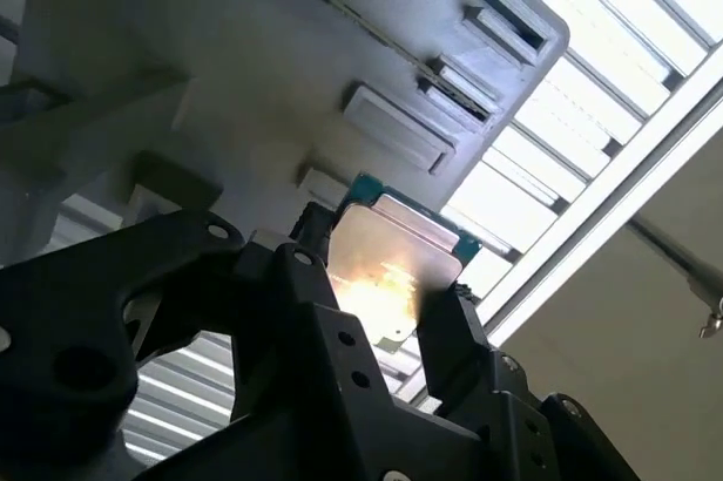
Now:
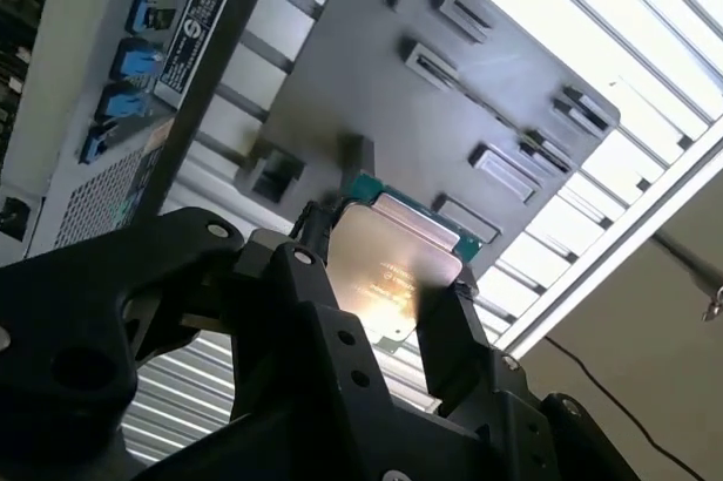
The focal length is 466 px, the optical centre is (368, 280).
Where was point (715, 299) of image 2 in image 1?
[716, 310]
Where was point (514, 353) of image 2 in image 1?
hidden
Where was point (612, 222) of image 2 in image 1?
[568, 203]
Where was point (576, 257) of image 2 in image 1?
[520, 255]
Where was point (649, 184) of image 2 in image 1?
[620, 147]
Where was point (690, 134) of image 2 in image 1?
[681, 68]
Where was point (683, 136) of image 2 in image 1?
[671, 72]
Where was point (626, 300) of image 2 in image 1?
[617, 306]
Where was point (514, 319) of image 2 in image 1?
hidden
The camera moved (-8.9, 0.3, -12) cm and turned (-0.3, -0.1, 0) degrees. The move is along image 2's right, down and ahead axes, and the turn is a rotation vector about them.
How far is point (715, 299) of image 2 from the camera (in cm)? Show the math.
Match in image 1: (716, 310)
Lens distortion: small
Corrected for the turn = (716, 310) rotated by (0.3, 0.1, 0) degrees = (717, 308)
Disparity in y = 308 - 299 = 9 px, too small to triangulate
Depth by eye: about 53.6 cm
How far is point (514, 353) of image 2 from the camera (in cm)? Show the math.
Match in image 1: hidden, so can't triangulate
Depth by eye: about 46.2 cm
